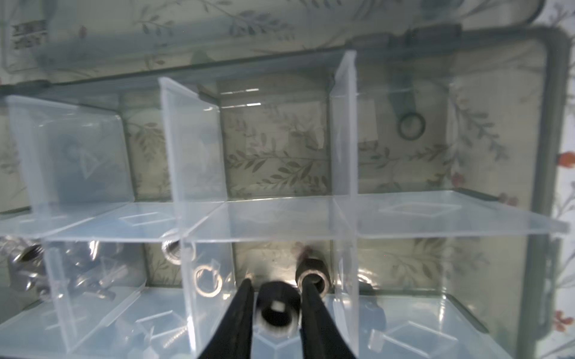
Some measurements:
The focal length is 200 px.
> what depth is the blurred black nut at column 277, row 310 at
95 mm.
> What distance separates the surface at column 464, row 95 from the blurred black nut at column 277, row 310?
152 mm.
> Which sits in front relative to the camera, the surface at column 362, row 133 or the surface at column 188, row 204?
The surface at column 188, row 204.
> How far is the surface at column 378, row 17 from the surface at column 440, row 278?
158 mm.
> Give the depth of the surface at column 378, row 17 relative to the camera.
117 mm.
